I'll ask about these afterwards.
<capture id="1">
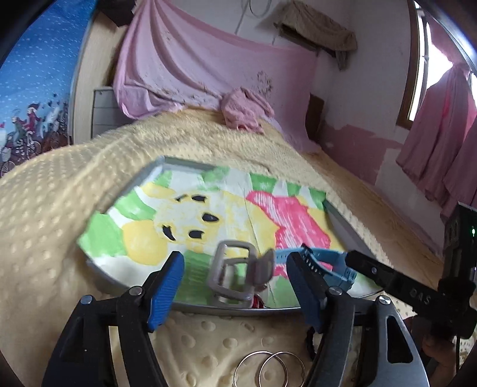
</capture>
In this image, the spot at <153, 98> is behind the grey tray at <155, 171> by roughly 0.642 meters.
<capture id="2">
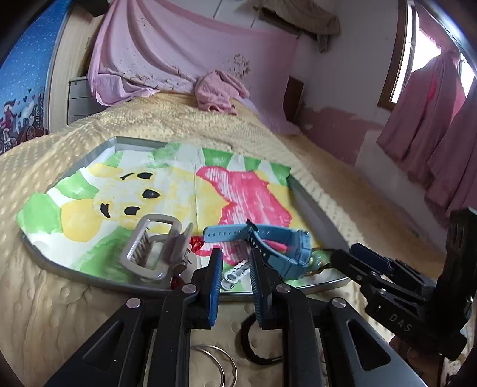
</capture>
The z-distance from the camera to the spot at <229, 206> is 0.250 meters.
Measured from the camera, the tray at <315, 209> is 0.282 meters away.
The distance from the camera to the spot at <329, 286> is 0.164 meters.
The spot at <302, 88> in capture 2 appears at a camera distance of 1.397 meters.
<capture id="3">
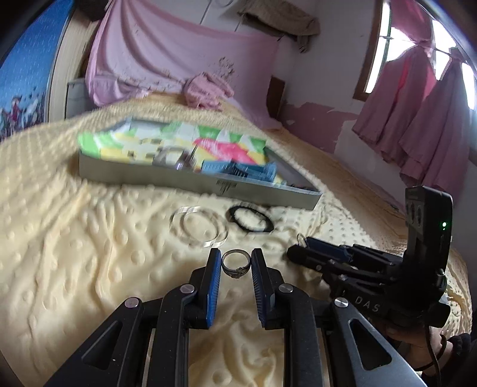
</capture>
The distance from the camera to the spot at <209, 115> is 0.787 meters.
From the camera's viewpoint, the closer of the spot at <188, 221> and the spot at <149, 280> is the spot at <149, 280>.
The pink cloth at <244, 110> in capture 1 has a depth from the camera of 0.987 meters.
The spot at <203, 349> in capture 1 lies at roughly 0.097 meters from the camera.
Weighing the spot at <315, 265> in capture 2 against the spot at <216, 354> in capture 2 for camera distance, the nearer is the spot at <216, 354> in capture 2.
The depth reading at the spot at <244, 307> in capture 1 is 0.116 meters.
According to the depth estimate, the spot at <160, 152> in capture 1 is 0.332 meters from the camera.
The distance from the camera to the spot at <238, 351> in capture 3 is 0.086 meters.
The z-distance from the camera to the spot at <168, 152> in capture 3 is 0.212 meters.
